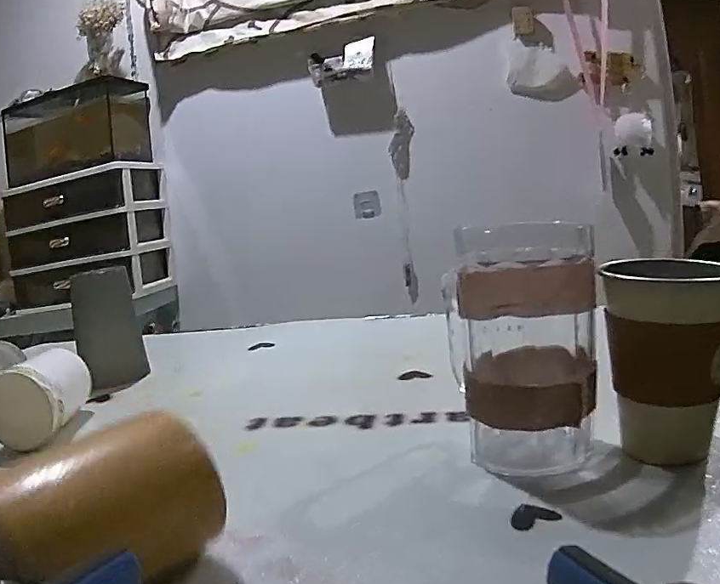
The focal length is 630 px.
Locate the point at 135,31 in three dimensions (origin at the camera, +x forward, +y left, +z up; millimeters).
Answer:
(1338, 514, 630)

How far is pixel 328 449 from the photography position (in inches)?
14.67

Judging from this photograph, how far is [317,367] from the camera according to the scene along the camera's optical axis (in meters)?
0.56

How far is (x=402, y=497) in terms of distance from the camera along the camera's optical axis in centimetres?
30.2

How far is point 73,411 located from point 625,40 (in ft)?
3.95

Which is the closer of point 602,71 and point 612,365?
point 612,365

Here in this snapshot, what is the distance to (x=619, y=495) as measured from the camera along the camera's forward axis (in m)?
0.28

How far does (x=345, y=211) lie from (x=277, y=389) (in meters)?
0.87

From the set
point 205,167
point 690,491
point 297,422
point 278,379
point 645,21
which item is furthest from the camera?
point 205,167

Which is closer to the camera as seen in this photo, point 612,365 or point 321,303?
point 612,365

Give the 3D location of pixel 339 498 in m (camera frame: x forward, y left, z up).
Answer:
(0.306, 0.010, -0.103)

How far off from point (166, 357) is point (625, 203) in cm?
96.9

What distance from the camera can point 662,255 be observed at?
3.989 feet

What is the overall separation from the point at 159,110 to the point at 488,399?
1269mm

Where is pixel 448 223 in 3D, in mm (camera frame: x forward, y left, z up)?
(1297, -182, 145)

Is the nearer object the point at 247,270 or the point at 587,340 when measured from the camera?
the point at 587,340

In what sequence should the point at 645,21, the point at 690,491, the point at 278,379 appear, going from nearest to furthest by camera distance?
the point at 690,491, the point at 278,379, the point at 645,21

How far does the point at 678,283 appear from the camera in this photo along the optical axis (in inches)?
10.76

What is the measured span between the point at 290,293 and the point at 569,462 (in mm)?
1110

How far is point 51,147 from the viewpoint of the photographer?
1.24 m

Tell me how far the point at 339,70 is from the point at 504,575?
1176 mm

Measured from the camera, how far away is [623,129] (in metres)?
1.17

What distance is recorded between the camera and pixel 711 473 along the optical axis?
28.1 cm
